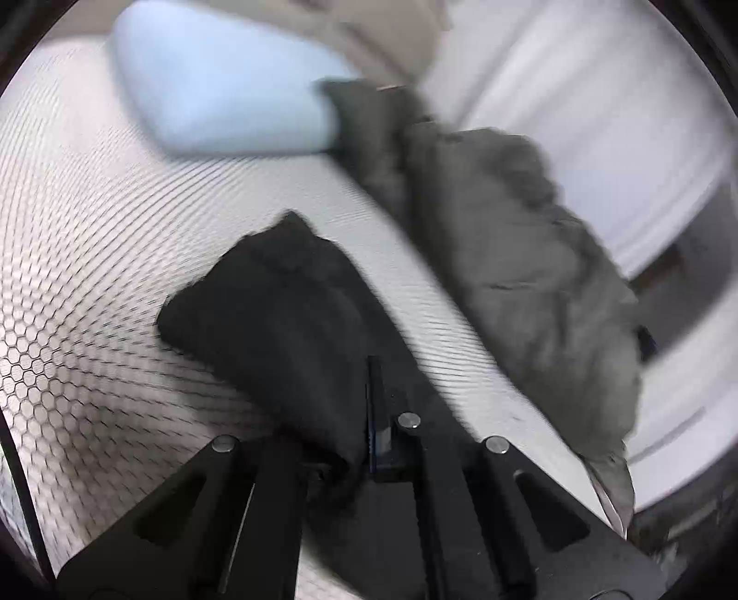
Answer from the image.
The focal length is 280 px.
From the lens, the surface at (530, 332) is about forty-four centimetres away.
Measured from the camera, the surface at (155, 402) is fifteen centimetres away.
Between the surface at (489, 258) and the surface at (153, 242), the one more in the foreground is the surface at (153, 242).
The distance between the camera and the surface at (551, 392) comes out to forty-three centimetres.
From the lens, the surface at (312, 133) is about forty-two centimetres away.
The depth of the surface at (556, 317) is forty-four centimetres.
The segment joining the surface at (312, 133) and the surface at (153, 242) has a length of thirty-two centimetres.
